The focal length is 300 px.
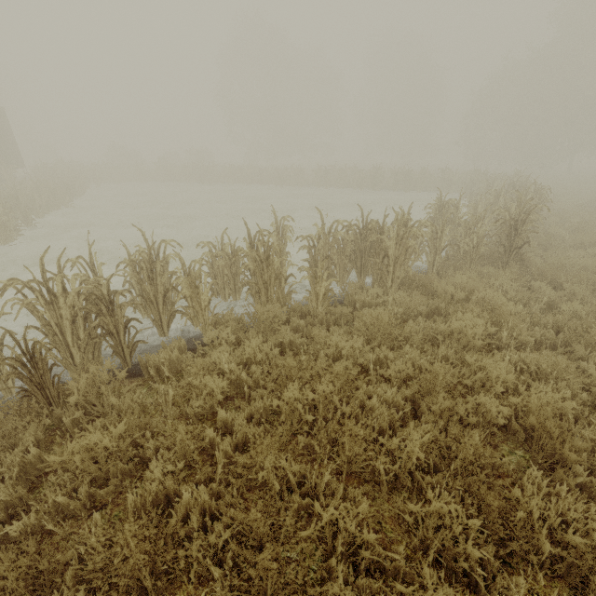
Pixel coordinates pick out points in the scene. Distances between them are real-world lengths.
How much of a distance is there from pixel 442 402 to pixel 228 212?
17267mm

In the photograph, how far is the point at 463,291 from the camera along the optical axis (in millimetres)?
6391

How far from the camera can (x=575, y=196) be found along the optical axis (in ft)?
66.0

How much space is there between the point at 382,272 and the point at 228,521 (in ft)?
18.8

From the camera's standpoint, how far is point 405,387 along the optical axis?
4070mm

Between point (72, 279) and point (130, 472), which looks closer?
point (130, 472)

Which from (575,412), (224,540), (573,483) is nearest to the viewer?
(224,540)

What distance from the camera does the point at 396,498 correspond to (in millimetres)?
3002

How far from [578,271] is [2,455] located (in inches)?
444

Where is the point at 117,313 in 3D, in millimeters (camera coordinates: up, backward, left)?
(-230, -4453, 2693)

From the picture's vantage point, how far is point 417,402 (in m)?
3.97

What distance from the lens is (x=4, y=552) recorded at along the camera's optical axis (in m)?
2.24

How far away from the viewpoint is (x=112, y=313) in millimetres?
4438

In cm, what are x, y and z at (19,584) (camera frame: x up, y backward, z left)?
(-205, -213, 199)

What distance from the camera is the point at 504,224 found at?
8.03 m

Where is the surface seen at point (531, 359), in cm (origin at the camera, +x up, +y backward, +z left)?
(-93, -446, -349)

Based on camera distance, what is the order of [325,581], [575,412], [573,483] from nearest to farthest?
[325,581], [573,483], [575,412]

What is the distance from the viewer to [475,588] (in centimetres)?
238

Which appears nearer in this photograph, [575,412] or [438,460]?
[438,460]
